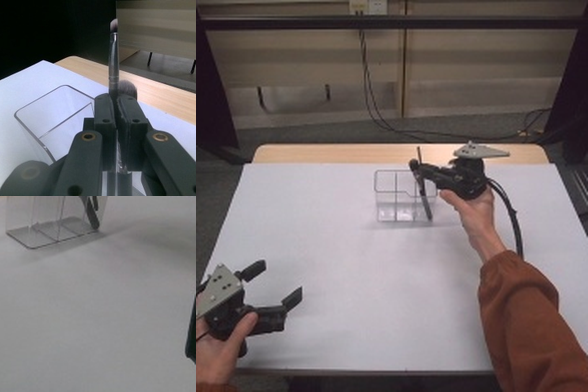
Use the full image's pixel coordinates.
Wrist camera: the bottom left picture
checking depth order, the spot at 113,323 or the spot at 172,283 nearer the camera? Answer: the spot at 113,323
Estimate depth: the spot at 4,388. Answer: 186 millimeters
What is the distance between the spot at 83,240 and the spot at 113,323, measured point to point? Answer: 164 millimeters
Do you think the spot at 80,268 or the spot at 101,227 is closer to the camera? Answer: the spot at 80,268
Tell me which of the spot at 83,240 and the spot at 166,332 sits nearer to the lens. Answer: the spot at 166,332
